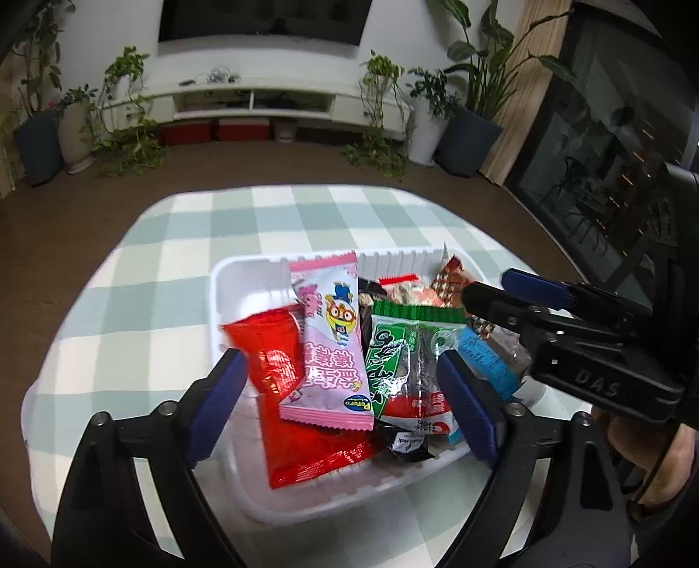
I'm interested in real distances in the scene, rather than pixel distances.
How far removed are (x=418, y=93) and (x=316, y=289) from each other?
6.375 ft

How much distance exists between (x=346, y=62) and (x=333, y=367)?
6.631 ft

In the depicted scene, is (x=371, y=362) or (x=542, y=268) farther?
(x=542, y=268)

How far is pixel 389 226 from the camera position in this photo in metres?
0.340

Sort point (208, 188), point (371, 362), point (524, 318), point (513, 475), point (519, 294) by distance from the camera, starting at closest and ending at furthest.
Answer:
point (513, 475) < point (524, 318) < point (371, 362) < point (519, 294) < point (208, 188)

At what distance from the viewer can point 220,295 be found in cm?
19.2

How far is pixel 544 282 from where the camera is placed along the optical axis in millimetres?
146

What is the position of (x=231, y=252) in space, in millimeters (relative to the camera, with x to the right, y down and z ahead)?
(-109, -27, 249)

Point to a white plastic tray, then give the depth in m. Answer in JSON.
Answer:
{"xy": [227, 279], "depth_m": 0.204}

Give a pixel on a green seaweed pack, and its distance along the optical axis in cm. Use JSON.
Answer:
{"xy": [406, 354], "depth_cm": 14.2}

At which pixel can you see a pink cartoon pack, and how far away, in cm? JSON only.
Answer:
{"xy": [331, 344], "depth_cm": 13.8}

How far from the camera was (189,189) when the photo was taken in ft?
3.514

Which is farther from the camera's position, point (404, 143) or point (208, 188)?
point (404, 143)

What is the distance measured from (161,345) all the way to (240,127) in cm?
171.7

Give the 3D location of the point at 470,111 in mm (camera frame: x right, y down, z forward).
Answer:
(966, -1253, 1549)

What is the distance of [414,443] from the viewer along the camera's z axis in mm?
124

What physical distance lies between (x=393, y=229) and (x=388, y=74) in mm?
1569

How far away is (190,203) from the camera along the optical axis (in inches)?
11.33

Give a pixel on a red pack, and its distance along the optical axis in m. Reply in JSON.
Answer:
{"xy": [279, 362], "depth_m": 0.143}

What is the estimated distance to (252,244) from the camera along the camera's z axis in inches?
10.37

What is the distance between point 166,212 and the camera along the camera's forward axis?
10.56 inches
